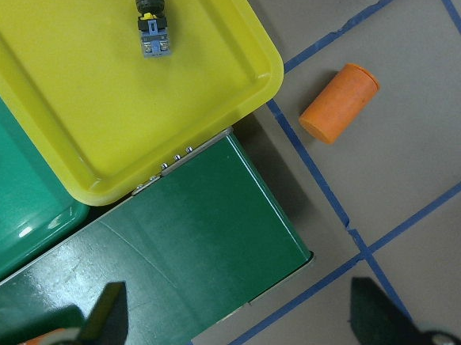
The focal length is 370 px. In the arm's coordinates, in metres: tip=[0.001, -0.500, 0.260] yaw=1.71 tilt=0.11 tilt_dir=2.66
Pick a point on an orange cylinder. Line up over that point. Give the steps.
Orange cylinder: pixel (348, 92)
Spot straight below the gripper: (209, 212)
Offset right in the image ≈ 0.151 m
Offset up in the image ≈ 0.117 m
Image right, in the arm's axes = (cos(yaw), sin(yaw)) = (cos(1.71), sin(1.71)) = (-0.139, 0.990)
Image up, in the arm's axes = (-sin(yaw), cos(yaw)) = (-0.990, -0.139)
Move = offset right × image right + offset up × image up = 0.151 × (-0.139, 0.990) + 0.117 × (-0.990, -0.139) = (-0.137, 0.133) m
Target = tip + move = (0.001, -0.500) + (-0.137, 0.133) = (-0.136, -0.367) m
Length of the move = √((-0.137)² + 0.133²) = 0.191 m
Lined up before the move (within 0.02 m)? 0.191 ≥ 0.02, so no
